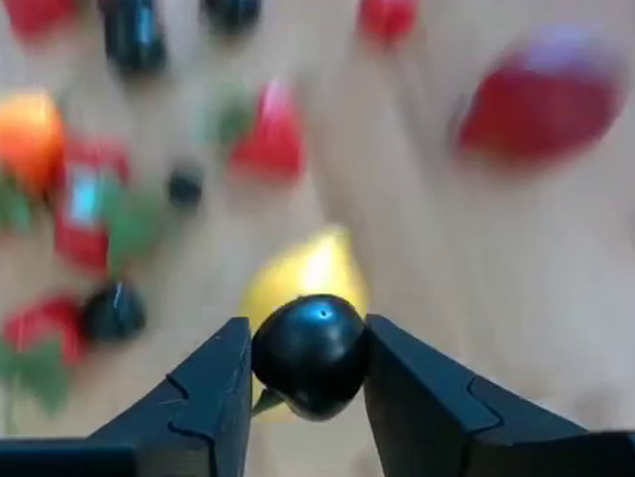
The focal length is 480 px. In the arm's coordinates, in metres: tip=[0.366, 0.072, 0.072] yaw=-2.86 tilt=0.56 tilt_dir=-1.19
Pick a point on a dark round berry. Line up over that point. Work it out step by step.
Dark round berry: at (310, 352)
Spot straight below the gripper: (316, 344)
Offset right in the picture ≈ -0.002 m
Offset up in the picture ≈ -0.002 m
Picture right, in the arm's axes = (cos(yaw), sin(yaw)) = (cos(-2.86), sin(-2.86)) = (-0.961, -0.278)
Picture up, in the arm's axes = (-sin(yaw), cos(yaw)) = (0.278, -0.961)
Move = offset right × picture right + offset up × picture up = -0.002 × (-0.961, -0.278) + (-0.002) × (0.278, -0.961) = (0.001, 0.002) m
Goal = tip + move = (0.366, 0.072) + (0.001, 0.002) = (0.367, 0.074) m
Length of the move = √(0.001² + 0.002²) = 0.002 m
Already lined up (within 0.02 m)? 0.002 < 0.02, so yes
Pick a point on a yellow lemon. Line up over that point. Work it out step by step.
Yellow lemon: at (305, 279)
Spot straight below the gripper: (316, 344)
Offset right in the picture ≈ -0.002 m
Offset up in the picture ≈ 0.022 m
Picture right, in the arm's axes = (cos(yaw), sin(yaw)) = (cos(-2.86), sin(-2.86)) = (-0.961, -0.278)
Picture up, in the arm's axes = (-sin(yaw), cos(yaw)) = (0.278, -0.961)
Move = offset right × picture right + offset up × picture up = -0.002 × (-0.961, -0.278) + 0.022 × (0.278, -0.961) = (0.008, -0.021) m
Goal = tip + move = (0.366, 0.072) + (0.008, -0.021) = (0.374, 0.051) m
Length of the move = √(0.008² + (-0.021)²) = 0.022 m
Already lined up (within 0.02 m)? 0.022 ≥ 0.02, so no
